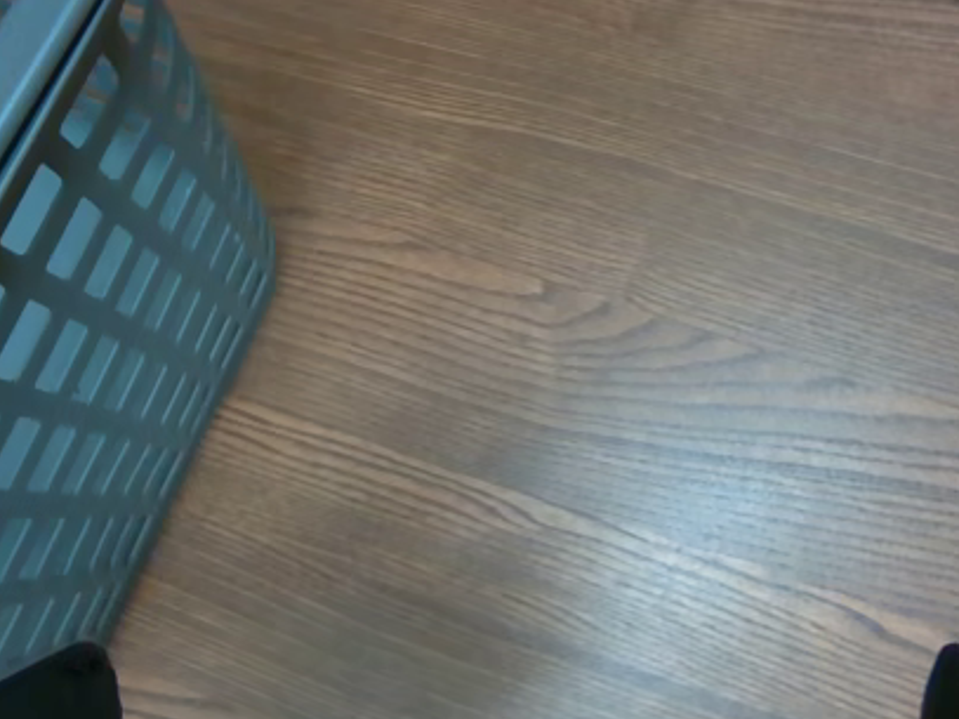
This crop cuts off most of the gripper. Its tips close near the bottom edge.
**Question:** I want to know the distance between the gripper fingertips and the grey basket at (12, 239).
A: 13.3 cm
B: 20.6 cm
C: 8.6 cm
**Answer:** B

